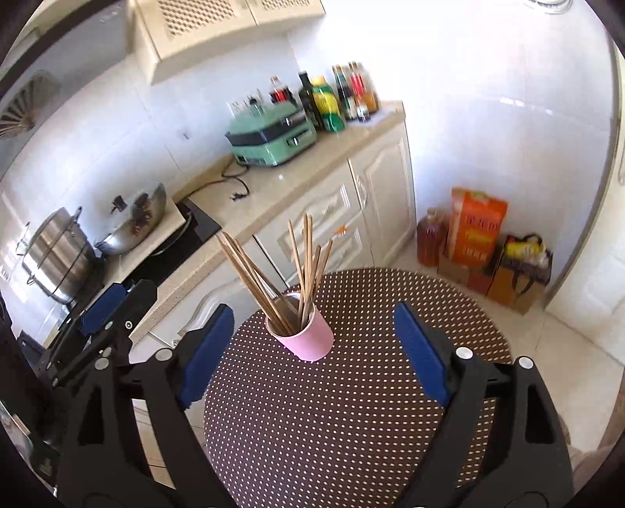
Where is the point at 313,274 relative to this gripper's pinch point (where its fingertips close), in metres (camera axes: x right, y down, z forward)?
(-0.002, 0.004, 0.178)

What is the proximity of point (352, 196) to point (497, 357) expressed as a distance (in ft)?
2.218

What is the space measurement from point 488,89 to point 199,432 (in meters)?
1.725

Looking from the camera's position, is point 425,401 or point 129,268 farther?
point 129,268

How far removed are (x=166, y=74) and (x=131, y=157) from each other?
0.362 meters

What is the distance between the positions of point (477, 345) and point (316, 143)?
78.6 cm

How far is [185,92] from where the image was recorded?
0.773 metres

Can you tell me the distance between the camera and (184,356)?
72mm

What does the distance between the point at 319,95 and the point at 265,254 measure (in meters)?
0.603

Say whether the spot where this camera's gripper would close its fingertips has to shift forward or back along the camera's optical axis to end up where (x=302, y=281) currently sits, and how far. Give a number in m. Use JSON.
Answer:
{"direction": "forward", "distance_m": 0.209}

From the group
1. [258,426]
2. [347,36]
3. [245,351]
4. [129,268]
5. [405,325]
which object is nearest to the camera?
[405,325]

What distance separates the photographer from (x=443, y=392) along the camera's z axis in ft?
0.200

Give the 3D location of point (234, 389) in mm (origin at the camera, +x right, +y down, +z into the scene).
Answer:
(-148, 276, 374)

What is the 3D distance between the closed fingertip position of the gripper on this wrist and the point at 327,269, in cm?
74.8

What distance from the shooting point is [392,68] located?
73.9cm

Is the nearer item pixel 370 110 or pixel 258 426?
pixel 258 426

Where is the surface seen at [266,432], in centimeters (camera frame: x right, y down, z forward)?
(-7.7, 31.2, 30.0)

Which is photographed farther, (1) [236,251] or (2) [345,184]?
(2) [345,184]

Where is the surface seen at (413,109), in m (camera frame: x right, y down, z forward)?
(0.406, -0.539, 0.820)

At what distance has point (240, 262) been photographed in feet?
1.125

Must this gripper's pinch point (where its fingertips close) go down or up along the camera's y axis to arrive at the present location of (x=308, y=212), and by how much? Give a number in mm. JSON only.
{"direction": "up", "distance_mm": 124}

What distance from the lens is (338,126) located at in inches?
33.70

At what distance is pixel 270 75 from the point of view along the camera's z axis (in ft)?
3.222

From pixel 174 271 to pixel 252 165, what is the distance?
516 mm

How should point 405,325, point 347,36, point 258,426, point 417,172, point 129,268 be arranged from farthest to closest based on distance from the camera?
1. point 417,172
2. point 347,36
3. point 129,268
4. point 258,426
5. point 405,325

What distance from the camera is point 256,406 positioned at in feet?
1.115

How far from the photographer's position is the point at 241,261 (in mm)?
341
